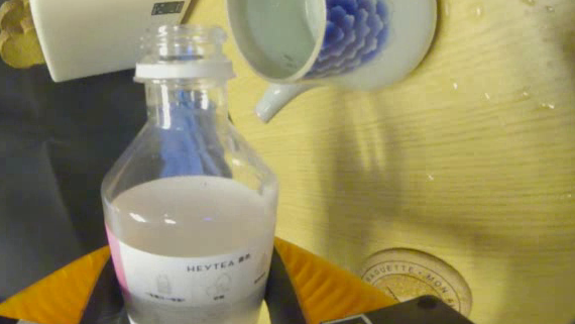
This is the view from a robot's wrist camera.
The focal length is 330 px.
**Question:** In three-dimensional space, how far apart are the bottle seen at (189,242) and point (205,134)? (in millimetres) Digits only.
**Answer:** 37

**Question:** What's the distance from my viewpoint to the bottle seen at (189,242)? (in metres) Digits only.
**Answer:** 0.087

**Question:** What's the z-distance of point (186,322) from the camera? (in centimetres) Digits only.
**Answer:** 9.8

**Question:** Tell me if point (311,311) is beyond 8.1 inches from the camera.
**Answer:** no

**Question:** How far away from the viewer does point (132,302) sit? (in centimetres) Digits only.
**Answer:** 10.0

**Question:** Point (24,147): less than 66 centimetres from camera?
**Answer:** yes

